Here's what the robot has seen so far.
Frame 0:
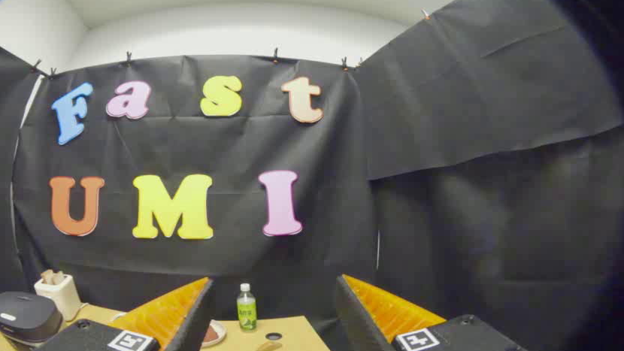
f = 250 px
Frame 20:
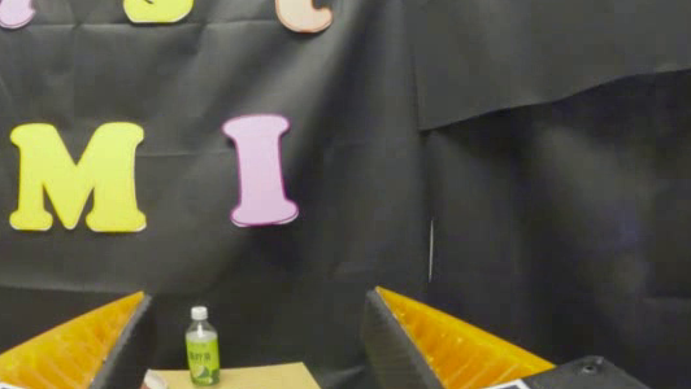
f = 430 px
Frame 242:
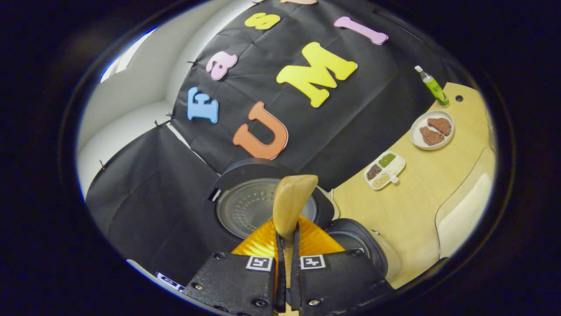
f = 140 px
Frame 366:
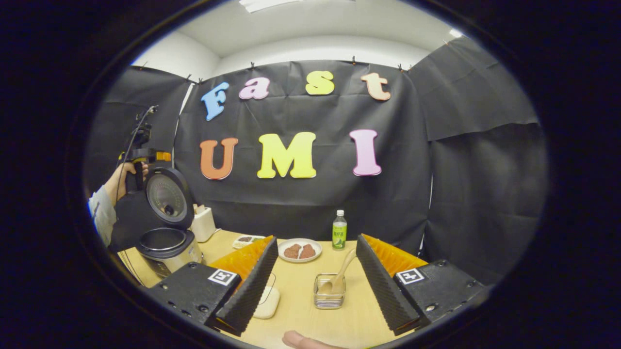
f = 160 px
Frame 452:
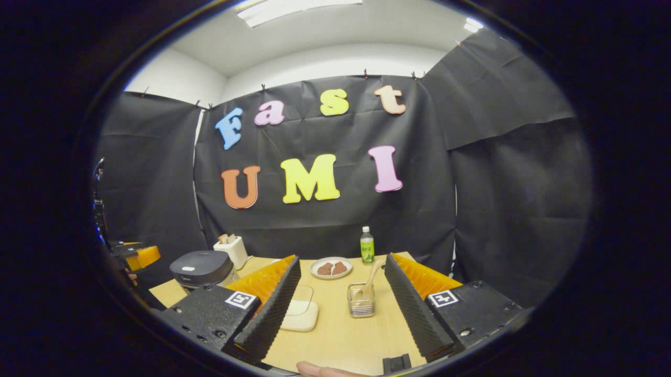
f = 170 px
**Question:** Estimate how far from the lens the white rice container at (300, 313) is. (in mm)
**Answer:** Roughly 367 millimetres.

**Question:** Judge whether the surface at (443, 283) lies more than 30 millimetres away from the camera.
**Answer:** Yes.

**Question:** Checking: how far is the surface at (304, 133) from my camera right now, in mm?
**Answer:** Roughly 1033 millimetres.

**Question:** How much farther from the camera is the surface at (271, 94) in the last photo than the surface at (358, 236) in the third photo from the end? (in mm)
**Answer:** 867 millimetres.

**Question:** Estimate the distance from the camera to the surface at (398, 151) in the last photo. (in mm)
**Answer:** Roughly 975 millimetres.

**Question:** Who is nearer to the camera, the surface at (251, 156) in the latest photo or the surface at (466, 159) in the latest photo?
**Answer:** The surface at (466, 159) in the latest photo.

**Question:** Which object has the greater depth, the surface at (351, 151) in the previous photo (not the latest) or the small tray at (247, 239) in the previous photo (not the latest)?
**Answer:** The surface at (351, 151) in the previous photo (not the latest).

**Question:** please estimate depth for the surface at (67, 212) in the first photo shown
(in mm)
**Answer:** Roughly 658 millimetres.

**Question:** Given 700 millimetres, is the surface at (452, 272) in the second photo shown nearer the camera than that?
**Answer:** No.

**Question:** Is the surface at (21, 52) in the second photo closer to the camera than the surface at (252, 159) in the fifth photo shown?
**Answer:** Yes.

